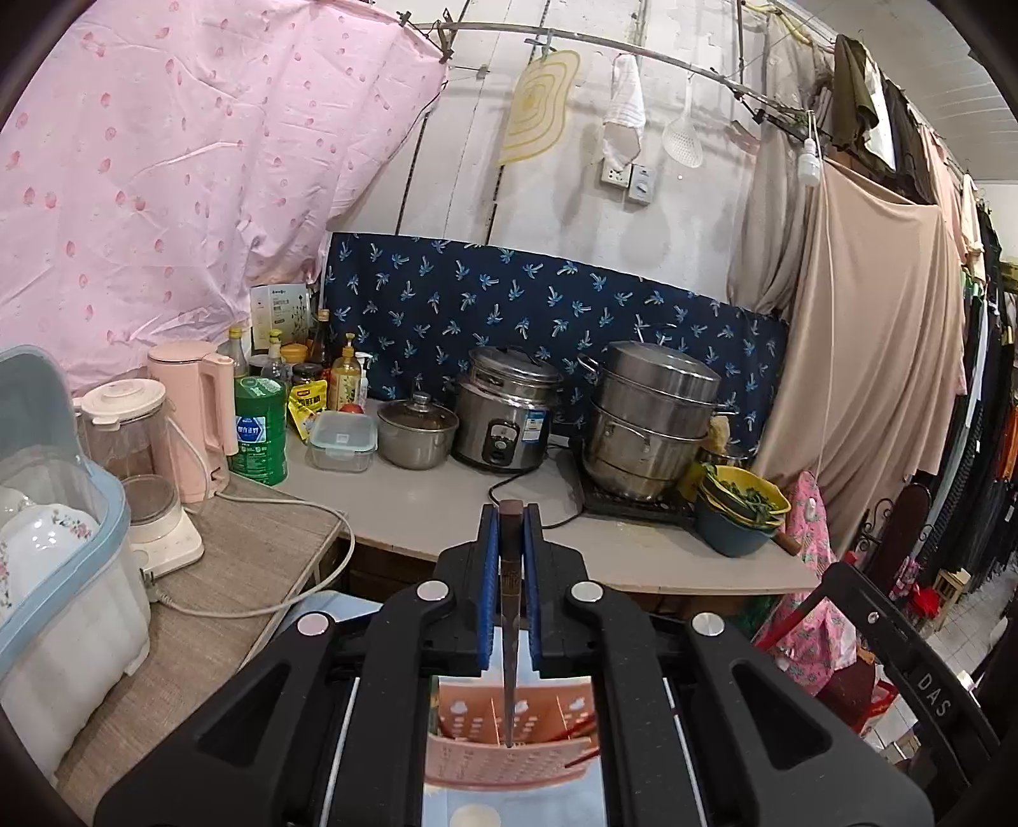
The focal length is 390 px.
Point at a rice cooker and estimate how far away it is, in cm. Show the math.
Location: (507, 400)
Edges: (457, 400), (551, 418)
Size in the image = sqrt((551 - 457)^2 + (418 - 400)^2) = 96 px
Real size: about 22.2 cm
Distance = focal length * real size / size in the image = 390 * 22.2 / 96 = 90.2 cm
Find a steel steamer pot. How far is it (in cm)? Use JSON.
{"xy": [655, 397], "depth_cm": 74.5}
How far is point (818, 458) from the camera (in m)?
0.996
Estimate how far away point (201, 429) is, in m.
0.465
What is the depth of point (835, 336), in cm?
86.2
